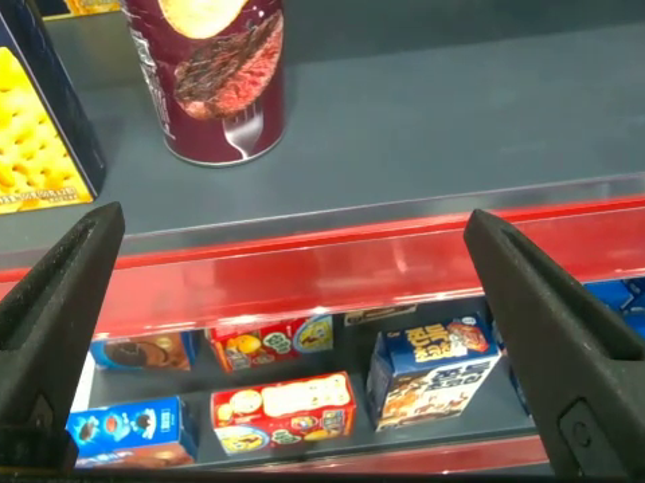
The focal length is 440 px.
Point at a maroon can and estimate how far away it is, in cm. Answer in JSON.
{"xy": [207, 40], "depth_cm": 17.0}
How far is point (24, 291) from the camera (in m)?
0.088
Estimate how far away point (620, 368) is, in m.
0.073
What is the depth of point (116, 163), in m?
0.221
